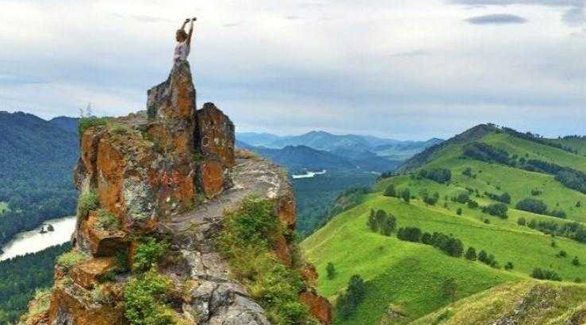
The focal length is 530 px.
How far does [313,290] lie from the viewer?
2367cm

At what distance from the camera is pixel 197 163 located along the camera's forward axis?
2622cm

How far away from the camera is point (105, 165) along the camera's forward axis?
23656 mm

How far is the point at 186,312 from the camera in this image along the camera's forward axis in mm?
18543

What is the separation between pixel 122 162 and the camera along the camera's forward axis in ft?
74.4

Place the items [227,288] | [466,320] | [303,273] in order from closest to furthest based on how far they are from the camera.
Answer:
[227,288] → [303,273] → [466,320]

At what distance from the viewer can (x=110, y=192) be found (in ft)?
74.5

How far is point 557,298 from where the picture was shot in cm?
7260

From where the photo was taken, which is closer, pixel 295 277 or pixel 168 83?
pixel 295 277

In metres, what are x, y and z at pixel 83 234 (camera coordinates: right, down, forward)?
(-9.42, 3.23, 23.84)

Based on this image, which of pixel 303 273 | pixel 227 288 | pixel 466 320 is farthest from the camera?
pixel 466 320

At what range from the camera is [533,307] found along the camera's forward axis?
71.9 m

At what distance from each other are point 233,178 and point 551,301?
199 feet

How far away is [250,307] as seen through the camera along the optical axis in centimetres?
1912

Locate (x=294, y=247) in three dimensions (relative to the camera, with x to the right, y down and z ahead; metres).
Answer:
(0.07, 4.00, 25.11)

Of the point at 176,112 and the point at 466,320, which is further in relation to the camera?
the point at 466,320

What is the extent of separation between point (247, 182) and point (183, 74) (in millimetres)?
6377

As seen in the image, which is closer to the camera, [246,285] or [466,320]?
[246,285]

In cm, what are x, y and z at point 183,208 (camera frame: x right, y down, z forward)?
(-490, 207, 2378)

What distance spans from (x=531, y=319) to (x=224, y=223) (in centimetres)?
5997

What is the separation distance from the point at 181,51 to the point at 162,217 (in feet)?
30.6

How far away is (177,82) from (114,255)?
9321mm

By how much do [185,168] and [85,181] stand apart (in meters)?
5.98
